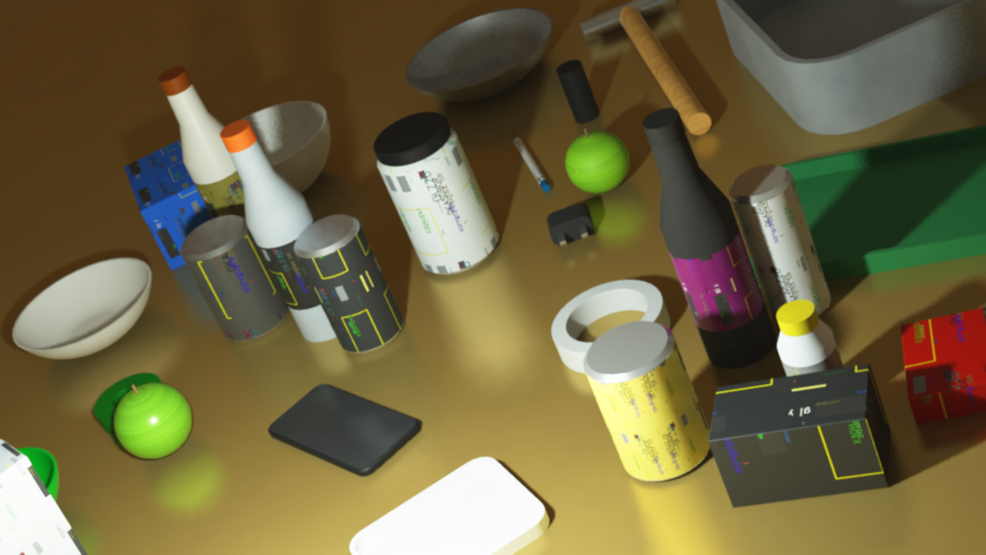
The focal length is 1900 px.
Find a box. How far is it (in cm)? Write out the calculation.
Position in the image: (801, 436)
Opposite edges: (712, 451), (887, 424)
Size in the image = √((887 − 712)² + (451 − 424)²) = 177 px
True size ≈ 13.4 cm
Distance from the camera = focal length × true size / size in the image = 1900 × 13.4 / 177 = 143.8 cm
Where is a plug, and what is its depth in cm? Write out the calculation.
Position in the image: (570, 224)
Opposite edges: (549, 231), (591, 216)
Size in the image = √((591 − 549)² + (231 − 216)²) = 45 px
True size ≈ 4.2 cm
Distance from the camera = focal length × true size / size in the image = 1900 × 4.2 / 45 = 177.3 cm
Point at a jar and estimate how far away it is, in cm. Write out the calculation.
Position in the image: (435, 193)
Opposite edges: (402, 118), (470, 267)
Size in the image = √((470 − 402)² + (267 − 118)²) = 164 px
True size ≈ 16.0 cm
Distance from the camera = focal length × true size / size in the image = 1900 × 16.0 / 164 = 185.4 cm
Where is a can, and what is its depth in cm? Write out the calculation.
Position in the image: (349, 284)
Opposite edges: (319, 220), (380, 347)
Size in the image = √((380 − 319)² + (347 − 220)²) = 141 px
True size ≈ 13.4 cm
Distance from the camera = focal length × true size / size in the image = 1900 × 13.4 / 141 = 180.6 cm
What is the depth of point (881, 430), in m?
1.42
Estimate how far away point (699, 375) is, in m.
1.60
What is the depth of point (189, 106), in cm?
193.4
